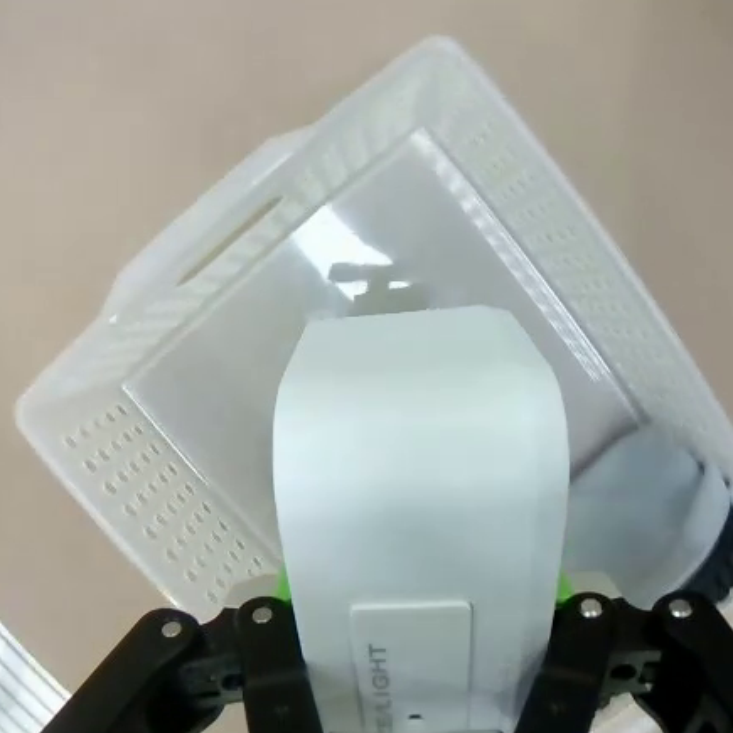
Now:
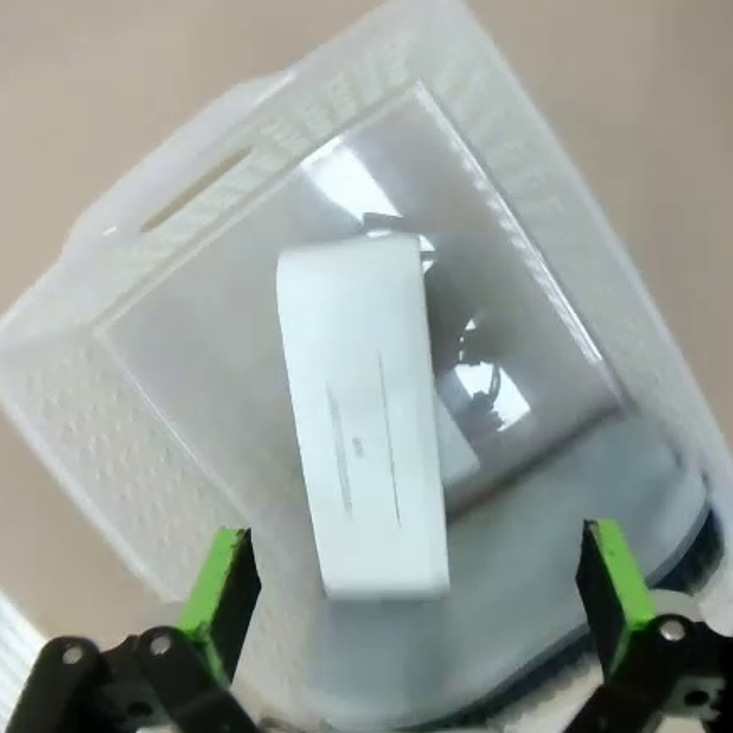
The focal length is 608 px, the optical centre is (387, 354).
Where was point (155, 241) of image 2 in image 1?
[183, 294]
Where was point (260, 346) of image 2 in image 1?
hidden
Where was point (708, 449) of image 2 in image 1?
[723, 449]
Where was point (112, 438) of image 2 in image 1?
[148, 489]
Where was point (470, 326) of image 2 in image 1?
hidden
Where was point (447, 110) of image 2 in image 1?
[451, 154]
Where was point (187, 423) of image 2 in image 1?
[218, 472]
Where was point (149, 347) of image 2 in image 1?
[176, 400]
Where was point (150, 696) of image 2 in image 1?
on the gripper
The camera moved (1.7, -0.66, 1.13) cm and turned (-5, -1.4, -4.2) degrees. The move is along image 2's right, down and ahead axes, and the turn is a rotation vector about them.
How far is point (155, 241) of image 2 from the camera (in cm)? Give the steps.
Match in image 1: (183, 294)
Lens distortion: too large to triangulate
Depth by eye ≈ 22.9 cm
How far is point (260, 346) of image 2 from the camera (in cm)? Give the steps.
Match in image 1: hidden, so can't triangulate
Depth by eye ≈ 27.0 cm
